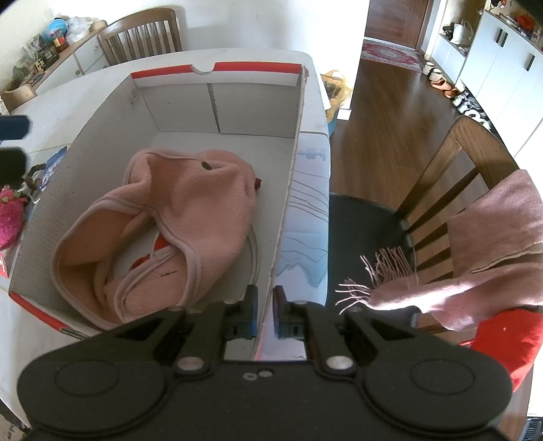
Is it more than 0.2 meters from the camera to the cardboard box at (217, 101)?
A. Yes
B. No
A
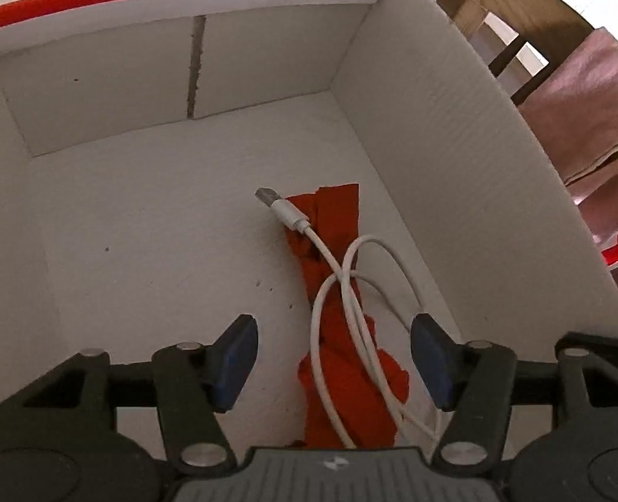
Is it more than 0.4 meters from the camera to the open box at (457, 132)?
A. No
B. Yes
A
